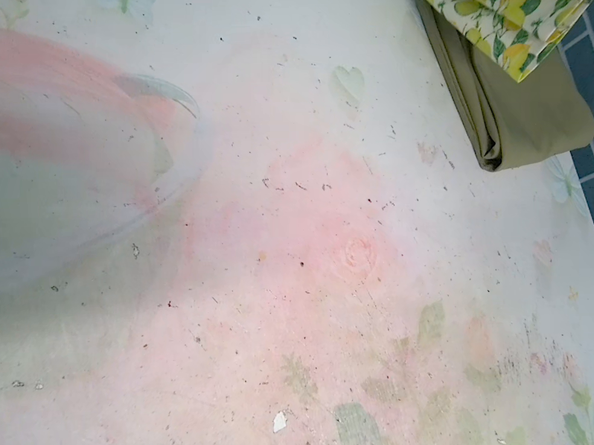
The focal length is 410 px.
camera to pixel (59,125) distance pls
Use centimetres. Reply in plain English.
I'd say 24.1 cm.
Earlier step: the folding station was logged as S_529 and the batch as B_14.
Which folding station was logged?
The folding station was logged as S_529.
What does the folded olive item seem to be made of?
It seems to be made of fabric.
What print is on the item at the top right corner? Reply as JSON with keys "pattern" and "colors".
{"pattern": "lemons and leaves", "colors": ["yellow", "green", "white"]}
what depth is pixel (326,265) at
Use centimetres. Reply in plain English.
It's about 30.7 cm away.
which one closer to camera, the folded olive-khaki skirt at (518,109) or pixel (118,129)? Reply in plain English.
Pixel (118,129).
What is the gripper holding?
The gripper can't be seen holding anything in this photo.
